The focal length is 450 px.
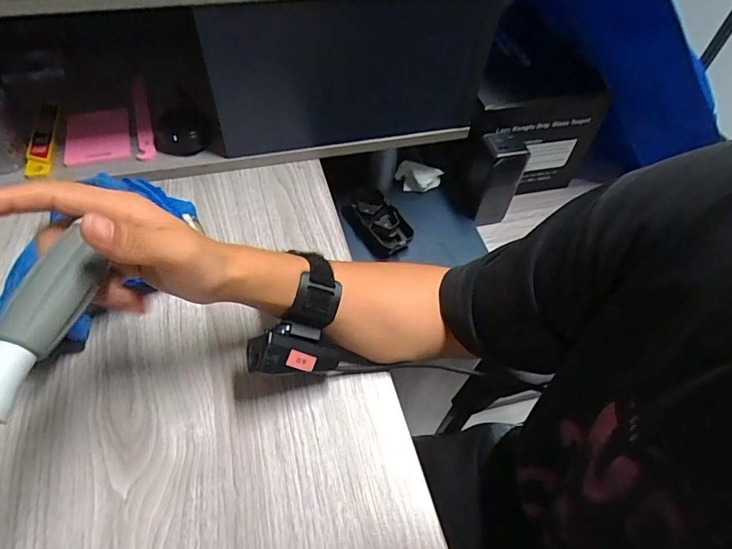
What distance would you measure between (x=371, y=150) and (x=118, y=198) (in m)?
0.358

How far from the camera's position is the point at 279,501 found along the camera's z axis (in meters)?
0.328

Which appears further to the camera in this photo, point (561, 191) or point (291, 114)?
point (561, 191)

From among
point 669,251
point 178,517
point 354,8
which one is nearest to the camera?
point 669,251

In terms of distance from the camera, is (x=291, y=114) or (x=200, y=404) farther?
(x=291, y=114)

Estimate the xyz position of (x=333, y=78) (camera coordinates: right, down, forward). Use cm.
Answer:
(-4.0, -23.6, 53.8)

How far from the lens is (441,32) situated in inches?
19.68

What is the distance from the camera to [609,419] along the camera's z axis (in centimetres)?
26.9

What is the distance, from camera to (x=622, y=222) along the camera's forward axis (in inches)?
10.36

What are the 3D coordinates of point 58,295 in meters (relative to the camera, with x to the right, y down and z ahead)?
(-0.160, 0.011, 0.232)

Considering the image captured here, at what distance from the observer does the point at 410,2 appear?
17.40 inches

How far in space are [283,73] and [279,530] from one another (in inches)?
17.66

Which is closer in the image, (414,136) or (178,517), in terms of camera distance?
(178,517)

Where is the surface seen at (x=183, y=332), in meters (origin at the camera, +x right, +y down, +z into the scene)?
(-0.164, 0.052, 0.403)

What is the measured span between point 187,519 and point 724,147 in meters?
0.410

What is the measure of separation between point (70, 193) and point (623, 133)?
2.180 feet

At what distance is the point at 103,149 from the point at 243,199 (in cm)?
16.9

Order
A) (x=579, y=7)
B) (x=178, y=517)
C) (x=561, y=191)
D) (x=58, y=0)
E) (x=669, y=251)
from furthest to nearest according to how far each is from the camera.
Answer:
1. (x=561, y=191)
2. (x=579, y=7)
3. (x=58, y=0)
4. (x=178, y=517)
5. (x=669, y=251)

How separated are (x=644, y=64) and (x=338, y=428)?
0.562 metres

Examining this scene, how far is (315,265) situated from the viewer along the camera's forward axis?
0.344m

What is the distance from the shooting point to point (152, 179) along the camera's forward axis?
0.510 meters

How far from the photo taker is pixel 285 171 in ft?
1.774

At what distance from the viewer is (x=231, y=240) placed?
1.549 ft
